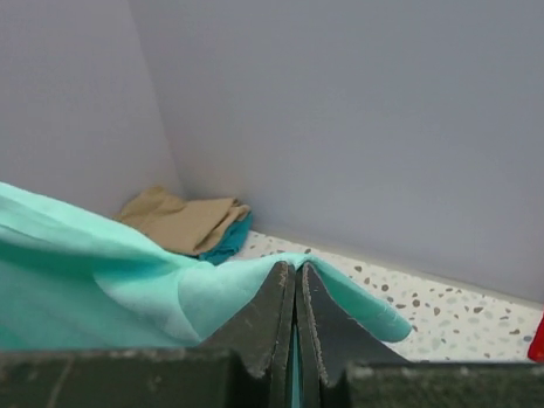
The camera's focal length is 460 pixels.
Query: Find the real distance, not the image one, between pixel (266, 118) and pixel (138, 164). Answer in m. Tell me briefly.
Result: approx 0.360 m
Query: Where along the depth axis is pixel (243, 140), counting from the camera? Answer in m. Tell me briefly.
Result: Estimated at 1.033 m.
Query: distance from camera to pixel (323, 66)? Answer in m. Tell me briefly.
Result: Depth: 0.819 m.
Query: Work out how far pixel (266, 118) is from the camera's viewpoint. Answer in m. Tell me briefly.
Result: Depth: 0.960 m.
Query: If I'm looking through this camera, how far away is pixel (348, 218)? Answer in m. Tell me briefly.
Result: About 0.983 m.
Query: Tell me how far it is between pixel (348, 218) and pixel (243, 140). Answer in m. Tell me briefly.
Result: 0.287 m or so.
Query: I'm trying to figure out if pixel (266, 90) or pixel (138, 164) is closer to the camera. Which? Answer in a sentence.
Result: That would be pixel (266, 90).
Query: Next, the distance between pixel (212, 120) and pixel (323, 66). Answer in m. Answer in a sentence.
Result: The distance is about 0.330 m.
